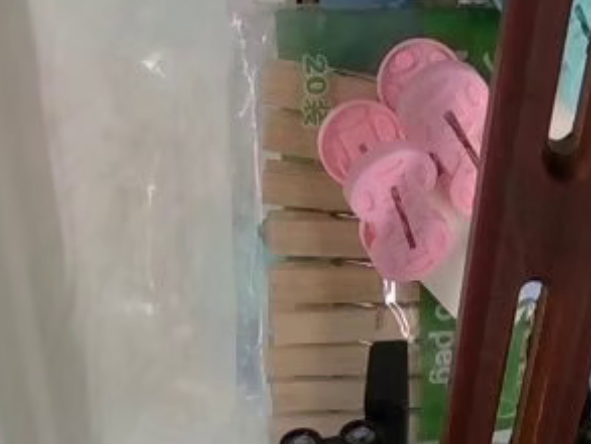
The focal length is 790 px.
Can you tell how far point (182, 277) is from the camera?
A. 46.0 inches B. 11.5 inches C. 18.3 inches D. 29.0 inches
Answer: B
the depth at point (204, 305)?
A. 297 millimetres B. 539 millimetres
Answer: A
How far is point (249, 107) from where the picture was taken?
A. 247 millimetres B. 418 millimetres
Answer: A
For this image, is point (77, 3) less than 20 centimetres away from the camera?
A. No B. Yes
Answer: A
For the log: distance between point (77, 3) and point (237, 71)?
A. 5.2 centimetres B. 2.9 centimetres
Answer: A
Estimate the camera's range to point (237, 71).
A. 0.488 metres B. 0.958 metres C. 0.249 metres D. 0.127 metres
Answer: C
